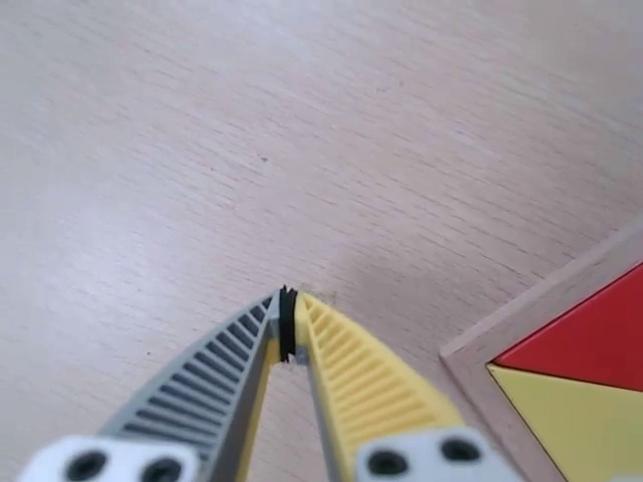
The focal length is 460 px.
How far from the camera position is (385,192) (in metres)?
0.154

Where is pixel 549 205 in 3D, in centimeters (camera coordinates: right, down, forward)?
(7.9, -1.0, 15.3)

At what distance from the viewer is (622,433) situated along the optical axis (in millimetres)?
152

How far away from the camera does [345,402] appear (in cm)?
8.9

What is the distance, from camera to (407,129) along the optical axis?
0.153 meters

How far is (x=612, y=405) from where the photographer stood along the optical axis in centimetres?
15.1

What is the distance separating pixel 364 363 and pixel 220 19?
0.120 metres

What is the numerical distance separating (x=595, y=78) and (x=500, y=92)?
3.2 cm

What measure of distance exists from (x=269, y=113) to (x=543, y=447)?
145 mm

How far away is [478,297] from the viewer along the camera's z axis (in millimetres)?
155

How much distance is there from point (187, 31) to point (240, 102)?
29 millimetres

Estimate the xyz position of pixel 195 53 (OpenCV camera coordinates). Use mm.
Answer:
(-38, -60, 153)

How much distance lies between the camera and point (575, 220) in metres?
0.153

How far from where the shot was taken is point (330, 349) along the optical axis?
104 millimetres

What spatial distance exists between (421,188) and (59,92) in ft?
0.413

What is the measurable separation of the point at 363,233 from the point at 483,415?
0.241 feet

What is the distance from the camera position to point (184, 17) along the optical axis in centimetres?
15.2

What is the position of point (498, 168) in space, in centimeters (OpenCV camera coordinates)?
(6.3, -2.2, 15.3)
